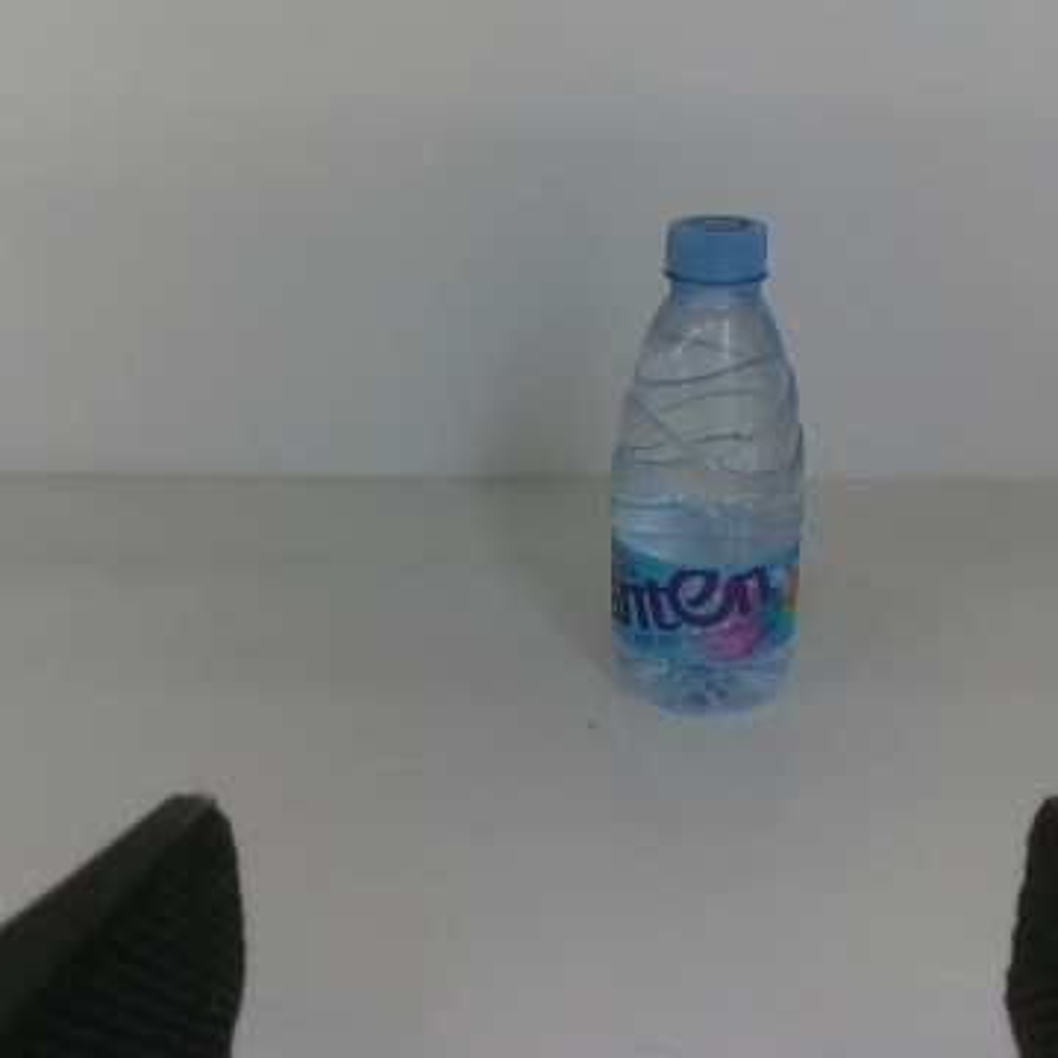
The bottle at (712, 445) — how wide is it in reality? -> approximately 62 mm
